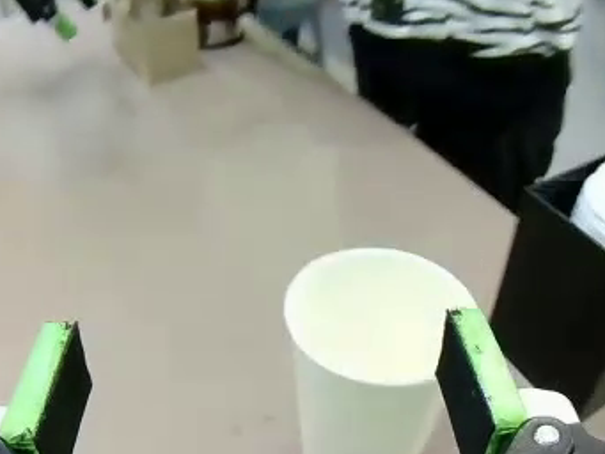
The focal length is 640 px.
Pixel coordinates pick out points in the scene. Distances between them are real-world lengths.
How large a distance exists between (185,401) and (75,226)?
0.242 metres

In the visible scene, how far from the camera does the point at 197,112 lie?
778 millimetres

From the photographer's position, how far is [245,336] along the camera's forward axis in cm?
49.8

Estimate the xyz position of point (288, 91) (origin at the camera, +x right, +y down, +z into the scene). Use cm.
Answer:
(-1.7, -17.5, 82.2)

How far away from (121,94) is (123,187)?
0.722 feet

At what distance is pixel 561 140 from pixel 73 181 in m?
2.200

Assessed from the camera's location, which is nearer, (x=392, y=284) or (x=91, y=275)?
(x=392, y=284)

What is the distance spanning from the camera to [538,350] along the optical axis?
43.9 centimetres

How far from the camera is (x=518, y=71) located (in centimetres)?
70.4

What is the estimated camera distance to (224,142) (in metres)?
0.723

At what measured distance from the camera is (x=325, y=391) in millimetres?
280

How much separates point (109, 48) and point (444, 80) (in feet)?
1.723

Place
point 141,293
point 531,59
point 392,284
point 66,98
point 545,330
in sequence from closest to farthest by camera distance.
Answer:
point 392,284
point 545,330
point 141,293
point 531,59
point 66,98

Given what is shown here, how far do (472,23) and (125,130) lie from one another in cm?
42.5

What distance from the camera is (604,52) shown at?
10.317 feet

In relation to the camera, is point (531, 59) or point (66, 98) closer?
point (531, 59)

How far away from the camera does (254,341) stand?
1.622ft

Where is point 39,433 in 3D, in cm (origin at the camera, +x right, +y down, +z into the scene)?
(-4.5, 3.7, 10.2)

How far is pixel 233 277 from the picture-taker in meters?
0.552

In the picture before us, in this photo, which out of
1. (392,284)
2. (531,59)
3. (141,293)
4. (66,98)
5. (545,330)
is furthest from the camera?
(66,98)

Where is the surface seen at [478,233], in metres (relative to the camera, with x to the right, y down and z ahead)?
(0.167, 0.008, 0.598)

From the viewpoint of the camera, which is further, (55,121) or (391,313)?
(55,121)

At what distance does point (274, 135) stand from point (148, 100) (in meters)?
0.191
